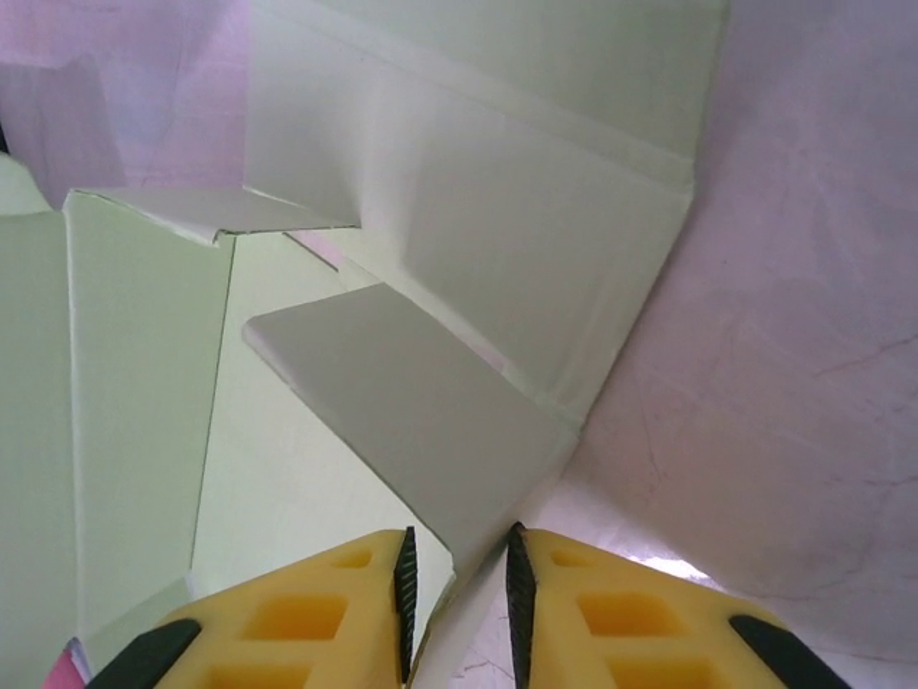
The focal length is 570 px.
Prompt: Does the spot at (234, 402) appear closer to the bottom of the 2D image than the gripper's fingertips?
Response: No.

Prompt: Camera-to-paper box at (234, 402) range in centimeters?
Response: 15.9 cm.

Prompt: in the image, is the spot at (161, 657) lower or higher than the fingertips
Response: Lower.

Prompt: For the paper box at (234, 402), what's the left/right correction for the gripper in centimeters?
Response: Left 6.3 cm.

